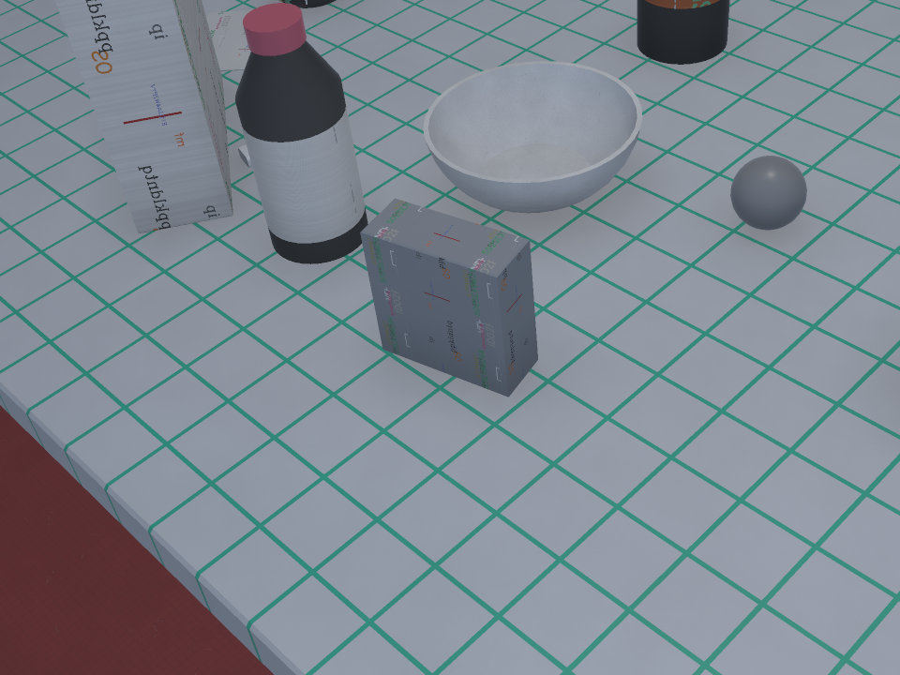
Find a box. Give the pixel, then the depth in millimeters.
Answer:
(453, 294), 549 millimeters

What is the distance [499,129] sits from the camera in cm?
72.3

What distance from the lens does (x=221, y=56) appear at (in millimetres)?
850

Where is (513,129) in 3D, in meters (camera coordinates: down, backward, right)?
(-0.127, -0.725, 0.039)

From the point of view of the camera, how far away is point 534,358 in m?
0.59

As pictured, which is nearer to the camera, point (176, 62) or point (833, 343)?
point (833, 343)

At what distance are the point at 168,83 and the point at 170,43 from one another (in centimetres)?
2.4

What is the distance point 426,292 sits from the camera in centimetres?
55.9

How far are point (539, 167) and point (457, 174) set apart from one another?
0.257 feet

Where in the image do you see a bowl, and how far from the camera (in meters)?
(533, 134), 0.725 meters

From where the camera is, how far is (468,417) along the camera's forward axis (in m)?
0.57

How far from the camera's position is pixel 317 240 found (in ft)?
2.15

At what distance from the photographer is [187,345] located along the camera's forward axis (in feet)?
2.06

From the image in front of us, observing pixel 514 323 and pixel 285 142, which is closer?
pixel 514 323

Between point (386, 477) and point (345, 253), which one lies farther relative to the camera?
point (345, 253)

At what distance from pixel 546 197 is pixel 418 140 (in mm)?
139

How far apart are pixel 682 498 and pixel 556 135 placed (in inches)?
11.04

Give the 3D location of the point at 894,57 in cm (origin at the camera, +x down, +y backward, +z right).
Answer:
(-17.9, -76.1, 28.5)

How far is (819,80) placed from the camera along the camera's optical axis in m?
0.75
